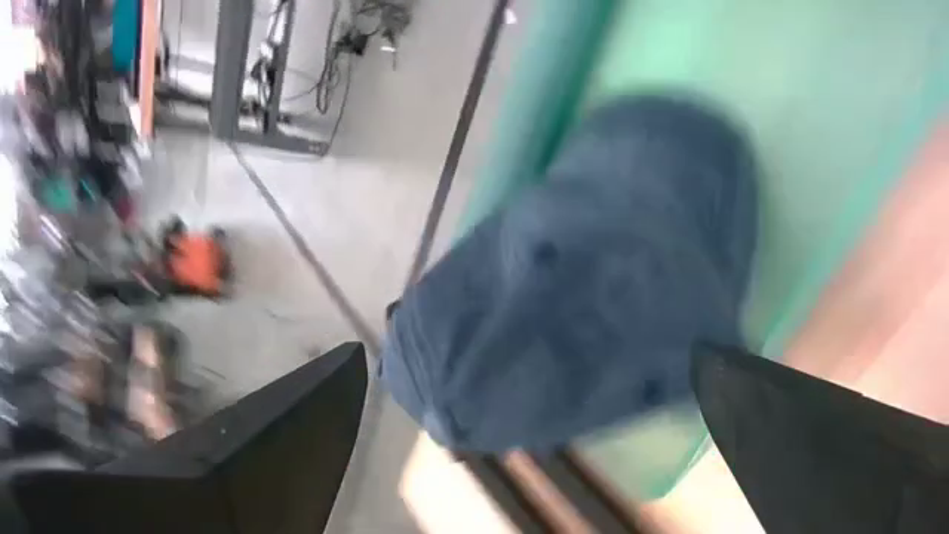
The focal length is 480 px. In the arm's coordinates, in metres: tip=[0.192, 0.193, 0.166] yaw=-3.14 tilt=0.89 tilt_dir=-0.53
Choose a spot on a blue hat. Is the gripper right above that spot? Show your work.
Blue hat: at (593, 282)
Going straight down, the gripper lands at: (663, 338)
Gap right in the image ≈ -0.016 m
Gap up in the image ≈ 0.019 m
Image right, in the arm's axes = (cos(yaw), sin(yaw)) = (cos(-3.14), sin(-3.14)) = (-1.000, -0.002)
Image up, in the arm's axes = (-sin(yaw), cos(yaw)) = (0.002, -1.000)
Move = gap right × image right + gap up × image up = -0.016 × (-1.000, -0.002) + 0.019 × (0.002, -1.000) = (0.016, -0.019) m
New position = tip + move = (0.192, 0.193) + (0.016, -0.019) = (0.208, 0.174) m
Distance to move = √(0.016² + (-0.019)²) = 0.025 m
Lined up (within 0.02 m)? 0.025 ≥ 0.02, so no
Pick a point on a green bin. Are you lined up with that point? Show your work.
Green bin: at (831, 135)
Going straight down, the gripper lands at: (663, 338)
Gap right in the image ≈ 0.030 m
Gap up in the image ≈ 0.085 m
Image right, in the arm's axes = (cos(yaw), sin(yaw)) = (cos(-3.14), sin(-3.14)) = (-1.000, -0.002)
Image up, in the arm's axes = (-sin(yaw), cos(yaw)) = (0.002, -1.000)
Move = gap right × image right + gap up × image up = 0.030 × (-1.000, -0.002) + 0.085 × (0.002, -1.000) = (-0.030, -0.085) m
New position = tip + move = (0.192, 0.193) + (-0.030, -0.085) = (0.162, 0.108) m
Distance to move = √((-0.030)² + (-0.085)²) = 0.090 m
Lined up (within 0.02 m)? 0.090 ≥ 0.02, so no
